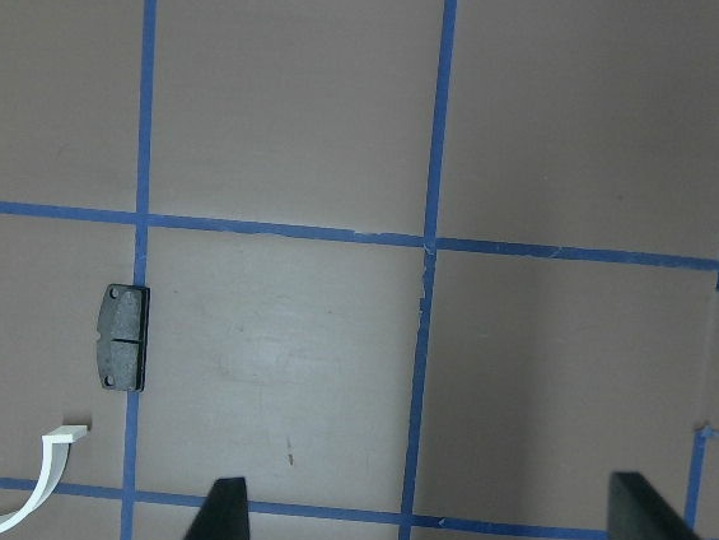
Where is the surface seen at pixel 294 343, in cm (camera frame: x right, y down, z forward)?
(-5.4, 6.1, 49.5)

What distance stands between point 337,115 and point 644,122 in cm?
24.7

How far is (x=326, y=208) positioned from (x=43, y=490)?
1.091 feet

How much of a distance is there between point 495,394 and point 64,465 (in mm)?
372

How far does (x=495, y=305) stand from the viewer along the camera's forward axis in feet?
1.591

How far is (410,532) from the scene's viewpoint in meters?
0.503

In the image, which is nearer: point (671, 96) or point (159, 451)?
point (671, 96)

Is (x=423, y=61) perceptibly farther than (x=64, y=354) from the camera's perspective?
No

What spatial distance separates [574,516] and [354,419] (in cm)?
20.5

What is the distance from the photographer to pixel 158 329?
50.0 centimetres

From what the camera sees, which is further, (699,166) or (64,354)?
(64,354)

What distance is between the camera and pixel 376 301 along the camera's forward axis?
1.606 ft

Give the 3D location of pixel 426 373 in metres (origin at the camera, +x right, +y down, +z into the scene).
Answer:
(0.057, 0.087, 0.492)

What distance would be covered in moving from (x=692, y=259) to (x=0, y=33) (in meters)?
0.593

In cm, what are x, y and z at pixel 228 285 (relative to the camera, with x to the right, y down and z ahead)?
(-10.9, 1.3, 49.4)

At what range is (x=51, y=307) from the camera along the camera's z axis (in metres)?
0.503

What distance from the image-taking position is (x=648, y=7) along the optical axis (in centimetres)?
46.1

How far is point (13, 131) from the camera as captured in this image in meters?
0.494

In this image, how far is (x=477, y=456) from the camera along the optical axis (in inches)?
19.50

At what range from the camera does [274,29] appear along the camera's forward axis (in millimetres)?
476

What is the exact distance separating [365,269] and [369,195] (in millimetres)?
61
